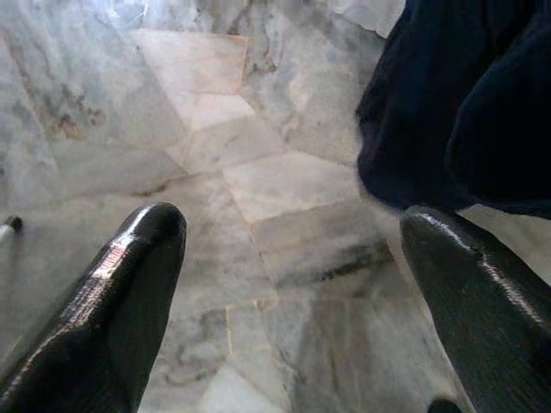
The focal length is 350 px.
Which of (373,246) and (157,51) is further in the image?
(157,51)

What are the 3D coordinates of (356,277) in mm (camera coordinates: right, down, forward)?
(170, 156, 755)

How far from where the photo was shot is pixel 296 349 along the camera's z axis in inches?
27.61

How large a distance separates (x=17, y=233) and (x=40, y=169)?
16.0 centimetres

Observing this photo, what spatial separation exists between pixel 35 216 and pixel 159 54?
526 mm

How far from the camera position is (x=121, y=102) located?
0.899 meters

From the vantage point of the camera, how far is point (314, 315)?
28.53 inches

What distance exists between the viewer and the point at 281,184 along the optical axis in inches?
32.29

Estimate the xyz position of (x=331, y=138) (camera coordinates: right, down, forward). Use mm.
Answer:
(131, -168, 867)

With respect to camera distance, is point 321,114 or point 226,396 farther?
point 321,114

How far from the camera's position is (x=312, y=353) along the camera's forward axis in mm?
699

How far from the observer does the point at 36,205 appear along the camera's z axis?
0.807 metres

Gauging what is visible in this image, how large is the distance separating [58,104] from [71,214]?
0.312 m

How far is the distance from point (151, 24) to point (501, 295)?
1161mm

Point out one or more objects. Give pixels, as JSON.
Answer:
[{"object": "garment", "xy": [465, 103]}]

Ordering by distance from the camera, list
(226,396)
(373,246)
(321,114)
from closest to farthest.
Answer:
(226,396)
(373,246)
(321,114)

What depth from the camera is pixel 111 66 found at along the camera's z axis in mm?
943

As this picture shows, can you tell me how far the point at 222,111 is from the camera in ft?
2.923
